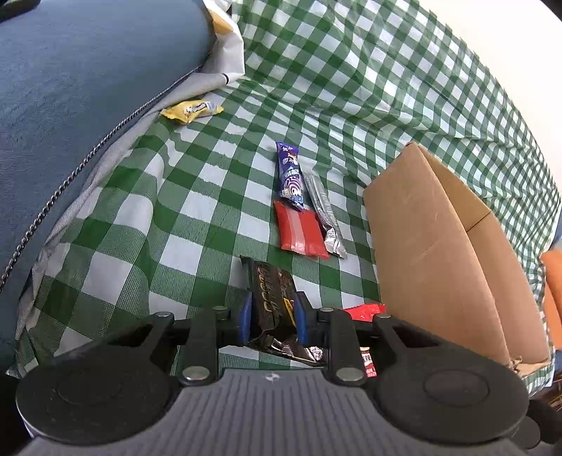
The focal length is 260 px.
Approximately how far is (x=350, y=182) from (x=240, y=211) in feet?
0.790

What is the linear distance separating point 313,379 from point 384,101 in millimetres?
613

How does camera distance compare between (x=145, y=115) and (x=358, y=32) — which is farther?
(x=358, y=32)

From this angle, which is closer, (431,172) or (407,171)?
(431,172)

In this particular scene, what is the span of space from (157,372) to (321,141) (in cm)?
49.2

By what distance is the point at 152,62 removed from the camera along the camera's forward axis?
0.729 feet

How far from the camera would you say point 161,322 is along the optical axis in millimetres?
84

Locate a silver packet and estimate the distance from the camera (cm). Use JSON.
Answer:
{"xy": [323, 214], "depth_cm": 32.4}

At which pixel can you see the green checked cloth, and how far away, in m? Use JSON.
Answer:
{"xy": [197, 210], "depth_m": 0.244}

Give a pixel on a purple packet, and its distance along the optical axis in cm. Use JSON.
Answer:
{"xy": [290, 172], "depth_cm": 32.1}

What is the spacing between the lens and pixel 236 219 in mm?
262

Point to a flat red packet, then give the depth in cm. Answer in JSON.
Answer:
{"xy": [300, 232], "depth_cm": 27.8}

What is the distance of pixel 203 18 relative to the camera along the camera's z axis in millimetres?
300

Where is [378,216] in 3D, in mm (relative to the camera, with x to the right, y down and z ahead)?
(153, -26, 363)

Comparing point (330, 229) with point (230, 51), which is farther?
point (230, 51)

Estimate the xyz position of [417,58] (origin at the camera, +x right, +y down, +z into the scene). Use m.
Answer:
(0.350, -0.431, 0.457)

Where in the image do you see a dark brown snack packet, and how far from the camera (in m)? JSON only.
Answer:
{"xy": [270, 288], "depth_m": 0.156}

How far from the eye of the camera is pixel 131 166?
0.205 m

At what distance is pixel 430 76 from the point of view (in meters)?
0.479

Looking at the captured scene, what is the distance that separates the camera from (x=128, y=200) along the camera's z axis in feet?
0.608

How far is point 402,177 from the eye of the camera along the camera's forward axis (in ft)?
1.098

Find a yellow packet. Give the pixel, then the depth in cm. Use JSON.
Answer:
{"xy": [191, 109], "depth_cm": 29.8}

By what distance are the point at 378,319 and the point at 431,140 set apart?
0.676m
